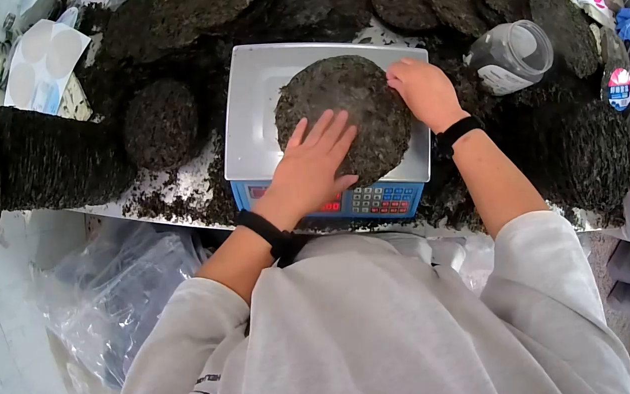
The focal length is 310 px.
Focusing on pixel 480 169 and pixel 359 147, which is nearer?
pixel 480 169

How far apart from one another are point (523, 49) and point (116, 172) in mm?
975

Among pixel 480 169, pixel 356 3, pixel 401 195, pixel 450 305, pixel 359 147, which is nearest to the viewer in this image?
pixel 450 305

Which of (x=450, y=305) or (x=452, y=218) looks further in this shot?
(x=452, y=218)

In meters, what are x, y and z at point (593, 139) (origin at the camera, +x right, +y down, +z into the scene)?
(0.479, -0.095, 0.359)

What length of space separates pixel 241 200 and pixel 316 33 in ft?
1.296

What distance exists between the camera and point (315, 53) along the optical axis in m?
0.467

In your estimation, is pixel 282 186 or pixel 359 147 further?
pixel 359 147

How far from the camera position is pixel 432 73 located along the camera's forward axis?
0.383 m

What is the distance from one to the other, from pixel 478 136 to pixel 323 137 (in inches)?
8.43

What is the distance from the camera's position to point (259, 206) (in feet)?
1.269

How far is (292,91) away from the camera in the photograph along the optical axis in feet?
1.461

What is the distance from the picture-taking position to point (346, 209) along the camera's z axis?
1.823 ft

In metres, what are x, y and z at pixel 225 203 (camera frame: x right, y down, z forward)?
(-0.202, 0.015, 0.668)

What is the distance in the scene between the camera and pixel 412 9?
0.580 metres

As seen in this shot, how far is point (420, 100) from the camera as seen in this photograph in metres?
0.377

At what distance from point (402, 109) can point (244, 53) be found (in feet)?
0.902

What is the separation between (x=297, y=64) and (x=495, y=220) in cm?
37.4

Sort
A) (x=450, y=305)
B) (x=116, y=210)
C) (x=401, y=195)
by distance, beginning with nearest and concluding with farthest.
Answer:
1. (x=450, y=305)
2. (x=401, y=195)
3. (x=116, y=210)

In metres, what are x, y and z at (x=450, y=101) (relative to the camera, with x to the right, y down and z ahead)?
(0.178, -0.127, 0.366)

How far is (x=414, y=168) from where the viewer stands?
48.5 centimetres

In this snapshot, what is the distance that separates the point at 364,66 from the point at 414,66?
0.274ft

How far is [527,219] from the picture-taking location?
0.893 ft
